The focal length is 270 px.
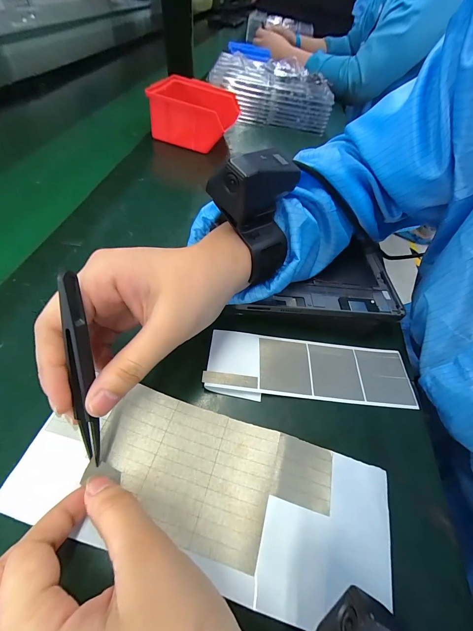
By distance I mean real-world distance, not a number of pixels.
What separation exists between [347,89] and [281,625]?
1.06 m

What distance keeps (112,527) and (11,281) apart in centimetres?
23.8

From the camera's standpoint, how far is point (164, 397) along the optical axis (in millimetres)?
210

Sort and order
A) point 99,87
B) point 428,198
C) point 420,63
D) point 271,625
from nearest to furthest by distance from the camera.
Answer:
point 271,625
point 428,198
point 420,63
point 99,87

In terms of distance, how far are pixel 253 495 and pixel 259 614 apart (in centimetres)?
5.3

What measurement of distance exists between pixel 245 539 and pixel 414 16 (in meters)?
1.11

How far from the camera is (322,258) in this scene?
26.8cm

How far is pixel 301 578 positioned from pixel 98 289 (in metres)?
0.20

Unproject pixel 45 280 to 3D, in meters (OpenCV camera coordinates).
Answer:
(-0.183, -0.034, 0.262)

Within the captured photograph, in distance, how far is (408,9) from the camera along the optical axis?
68.0 cm

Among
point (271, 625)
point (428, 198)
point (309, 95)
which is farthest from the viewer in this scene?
point (309, 95)

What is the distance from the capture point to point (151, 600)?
0.10 meters

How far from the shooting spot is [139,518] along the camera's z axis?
12.9 cm

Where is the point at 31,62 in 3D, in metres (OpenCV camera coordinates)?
(-0.756, -0.931, 1.010)

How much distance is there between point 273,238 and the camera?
20.8 centimetres

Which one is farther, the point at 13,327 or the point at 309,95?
the point at 309,95

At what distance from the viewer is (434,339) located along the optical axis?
0.774 ft

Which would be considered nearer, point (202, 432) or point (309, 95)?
point (202, 432)

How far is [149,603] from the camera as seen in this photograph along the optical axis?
0.333 ft

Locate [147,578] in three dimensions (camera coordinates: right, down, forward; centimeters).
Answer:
(-3.5, 10.3, 10.8)

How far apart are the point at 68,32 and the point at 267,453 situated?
1.65 m

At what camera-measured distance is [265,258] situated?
0.21 meters

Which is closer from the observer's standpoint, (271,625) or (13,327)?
(271,625)
